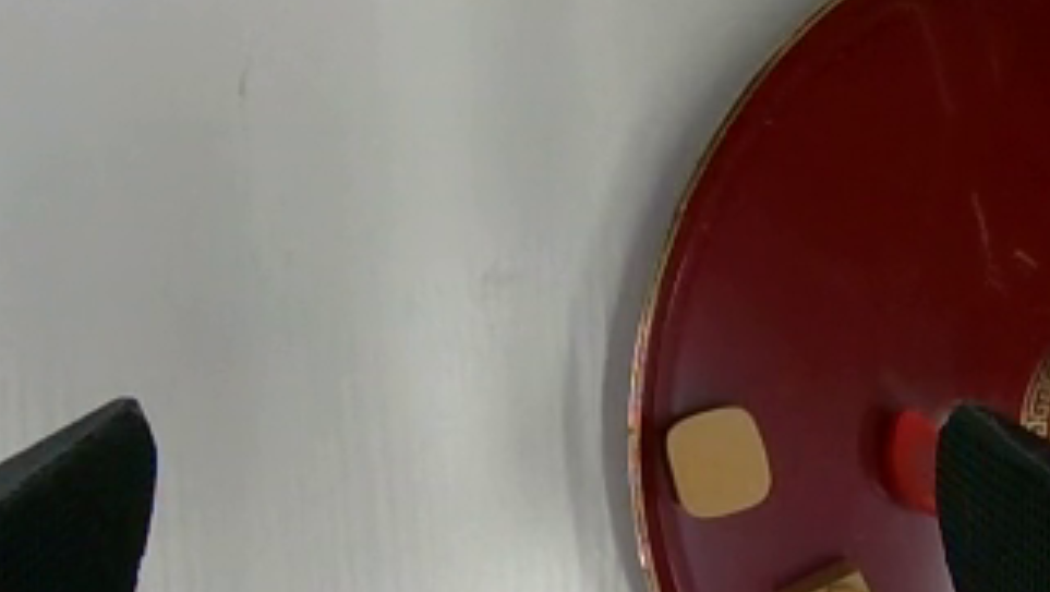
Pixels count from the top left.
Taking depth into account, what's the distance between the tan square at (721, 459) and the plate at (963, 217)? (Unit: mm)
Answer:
99mm
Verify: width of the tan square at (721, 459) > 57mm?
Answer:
no
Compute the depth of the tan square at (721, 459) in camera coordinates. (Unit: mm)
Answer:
340mm
